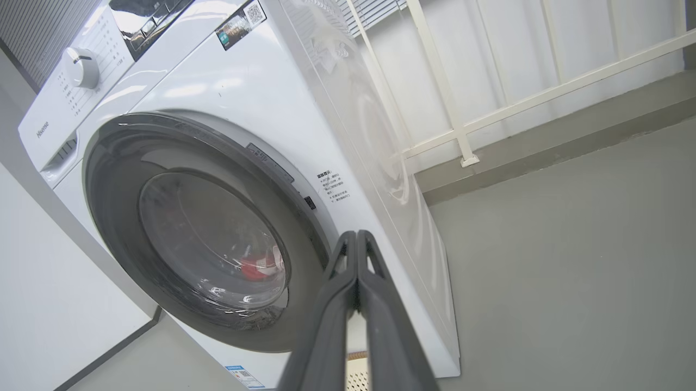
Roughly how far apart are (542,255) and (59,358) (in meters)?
2.178

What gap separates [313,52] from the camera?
36.6 cm

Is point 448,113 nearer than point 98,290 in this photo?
Yes

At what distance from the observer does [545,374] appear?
1.497ft

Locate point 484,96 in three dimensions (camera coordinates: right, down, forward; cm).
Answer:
(55.0, -39.6, 104.8)

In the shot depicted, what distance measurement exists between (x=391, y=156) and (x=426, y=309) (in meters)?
0.312

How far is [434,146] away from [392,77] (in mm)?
330

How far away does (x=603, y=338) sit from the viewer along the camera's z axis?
1.490 ft

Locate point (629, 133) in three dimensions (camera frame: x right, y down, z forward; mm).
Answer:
(945, -210, 845)

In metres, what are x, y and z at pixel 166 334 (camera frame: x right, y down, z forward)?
(-0.907, 0.703, 1.327)

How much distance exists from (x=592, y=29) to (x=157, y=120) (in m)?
1.304

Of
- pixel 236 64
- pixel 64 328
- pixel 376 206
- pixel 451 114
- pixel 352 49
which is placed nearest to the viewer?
pixel 236 64

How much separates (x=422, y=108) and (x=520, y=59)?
38.4 centimetres

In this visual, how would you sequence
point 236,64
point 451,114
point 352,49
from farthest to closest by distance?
1. point 451,114
2. point 352,49
3. point 236,64

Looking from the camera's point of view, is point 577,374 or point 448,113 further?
point 448,113

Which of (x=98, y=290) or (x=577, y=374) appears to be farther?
(x=98, y=290)

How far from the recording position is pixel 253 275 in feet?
1.941

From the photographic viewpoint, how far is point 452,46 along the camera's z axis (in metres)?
0.993

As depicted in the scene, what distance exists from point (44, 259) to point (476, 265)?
2020mm

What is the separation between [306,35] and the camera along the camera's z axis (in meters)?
0.363

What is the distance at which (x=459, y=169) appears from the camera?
3.607 ft

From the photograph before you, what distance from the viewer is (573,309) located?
524 millimetres

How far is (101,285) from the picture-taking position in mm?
1477
